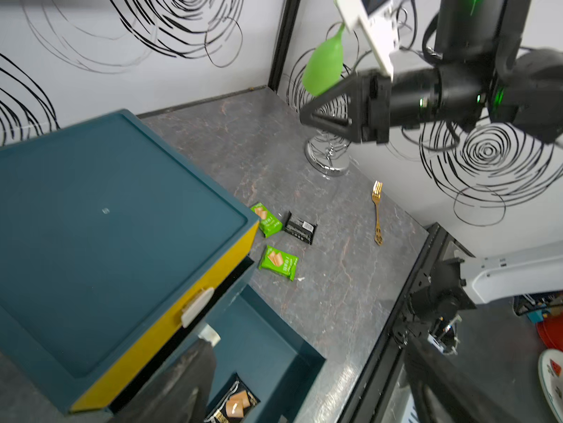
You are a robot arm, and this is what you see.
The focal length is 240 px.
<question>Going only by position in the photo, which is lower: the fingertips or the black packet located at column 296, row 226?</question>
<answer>the fingertips</answer>
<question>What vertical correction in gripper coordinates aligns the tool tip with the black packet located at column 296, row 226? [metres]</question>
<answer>0.175 down</answer>
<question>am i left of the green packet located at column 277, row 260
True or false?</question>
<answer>false</answer>
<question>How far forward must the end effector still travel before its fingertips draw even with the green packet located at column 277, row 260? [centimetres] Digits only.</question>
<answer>32.0</answer>
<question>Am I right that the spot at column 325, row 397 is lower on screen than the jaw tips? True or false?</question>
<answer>true</answer>
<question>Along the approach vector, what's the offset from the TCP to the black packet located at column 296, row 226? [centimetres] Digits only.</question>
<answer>40.1</answer>
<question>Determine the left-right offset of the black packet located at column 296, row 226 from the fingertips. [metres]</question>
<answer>0.029 left</answer>
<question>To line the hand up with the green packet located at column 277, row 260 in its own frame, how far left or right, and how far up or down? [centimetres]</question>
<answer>6.4 left, 20.2 down</answer>
